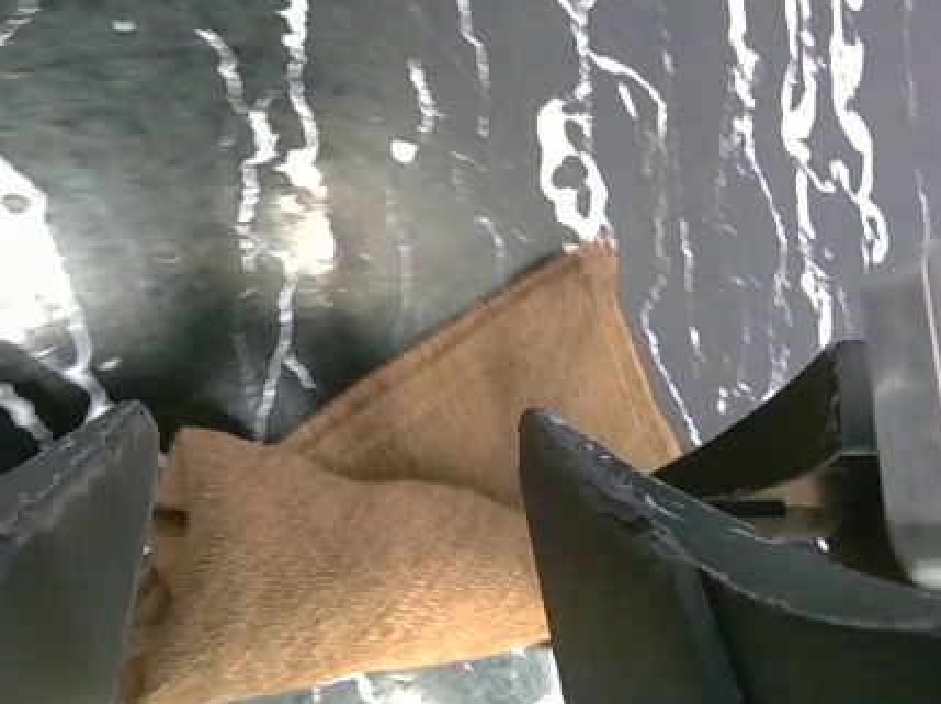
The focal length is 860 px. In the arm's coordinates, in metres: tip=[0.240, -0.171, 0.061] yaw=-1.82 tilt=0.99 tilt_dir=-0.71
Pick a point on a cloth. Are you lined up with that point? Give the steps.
Cloth: at (363, 544)
Going straight down, the gripper lands at: (211, 396)
Offset right in the picture ≈ 0.016 m
Offset up in the picture ≈ -0.027 m
Picture right, in the arm's axes = (cos(yaw), sin(yaw)) = (cos(-1.82), sin(-1.82)) = (-0.247, -0.969)
Picture up, in the arm's axes = (-sin(yaw), cos(yaw)) = (0.969, -0.247)
Move = offset right · picture right + offset up · picture up = 0.016 · (-0.247, -0.969) + (-0.027) · (0.969, -0.247) = (-0.030, -0.009) m
Goal = tip + move = (0.240, -0.171) + (-0.030, -0.009) = (0.210, -0.180) m
Distance to move = √((-0.030)² + (-0.009)²) = 0.031 m
Lined up (within 0.02 m)? 0.031 ≥ 0.02, so no
